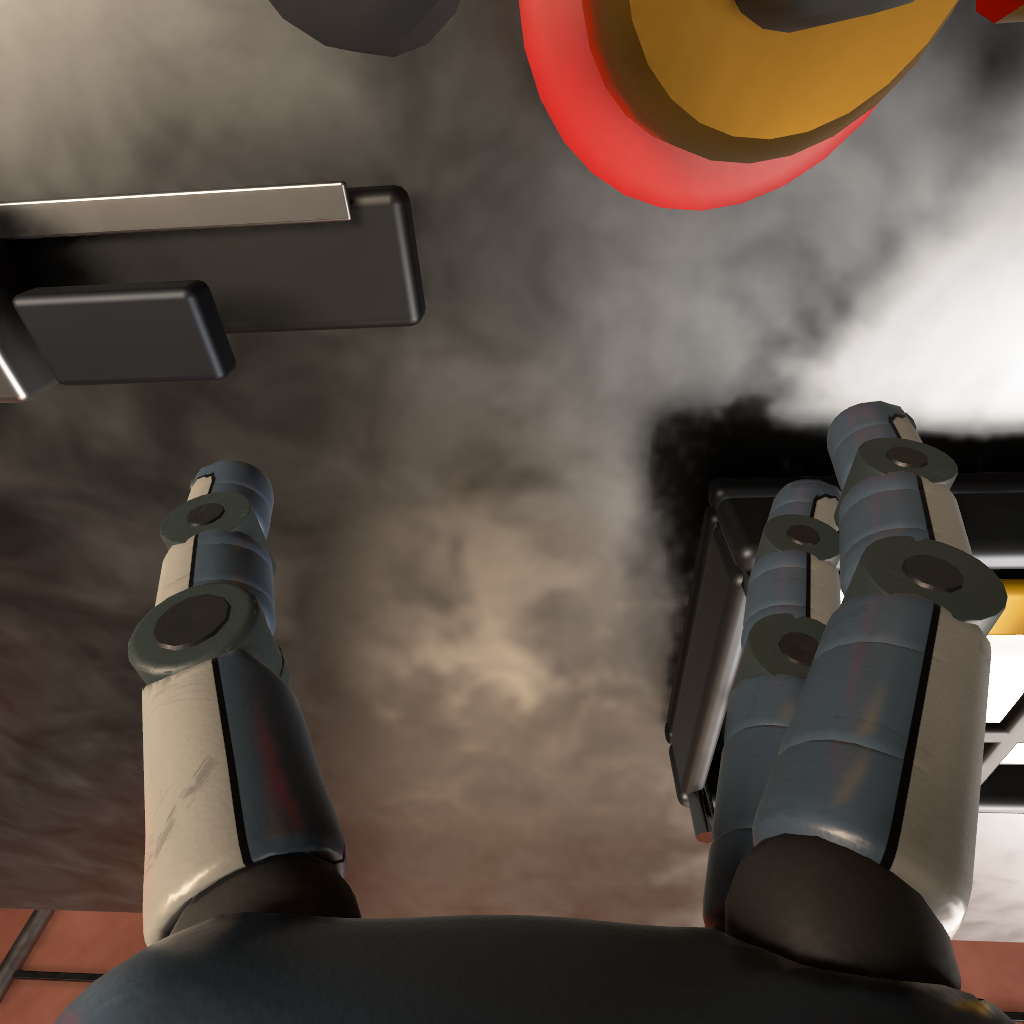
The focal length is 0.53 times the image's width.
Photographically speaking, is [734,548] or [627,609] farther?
[627,609]

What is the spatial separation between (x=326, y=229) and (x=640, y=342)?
4.21 inches

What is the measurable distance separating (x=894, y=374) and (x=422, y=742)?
31.6 cm

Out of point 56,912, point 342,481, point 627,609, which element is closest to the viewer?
point 342,481

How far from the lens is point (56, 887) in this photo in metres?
0.539

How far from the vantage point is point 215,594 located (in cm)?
8.3

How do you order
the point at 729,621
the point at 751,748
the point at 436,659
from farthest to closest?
the point at 436,659 > the point at 729,621 > the point at 751,748

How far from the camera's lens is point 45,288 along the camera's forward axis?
0.164 metres

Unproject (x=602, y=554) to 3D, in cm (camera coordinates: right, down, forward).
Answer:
(4.1, 1.9, 25.6)

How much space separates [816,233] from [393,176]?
0.131m

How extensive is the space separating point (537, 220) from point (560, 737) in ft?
0.943

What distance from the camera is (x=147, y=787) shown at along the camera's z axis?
64 mm

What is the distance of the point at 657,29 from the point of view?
102 millimetres

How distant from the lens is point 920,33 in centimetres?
10.0

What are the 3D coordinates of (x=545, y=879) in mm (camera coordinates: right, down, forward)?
(28, 311, 476)

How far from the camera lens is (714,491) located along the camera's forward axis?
0.224 m

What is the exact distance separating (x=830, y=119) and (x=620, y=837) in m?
0.450

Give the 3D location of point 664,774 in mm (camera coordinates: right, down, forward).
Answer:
(99, 171, 367)

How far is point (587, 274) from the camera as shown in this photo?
0.184m

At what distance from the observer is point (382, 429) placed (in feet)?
0.729

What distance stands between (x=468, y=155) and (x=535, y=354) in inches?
2.51

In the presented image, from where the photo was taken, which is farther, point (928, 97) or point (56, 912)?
point (56, 912)

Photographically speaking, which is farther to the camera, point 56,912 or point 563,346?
point 56,912
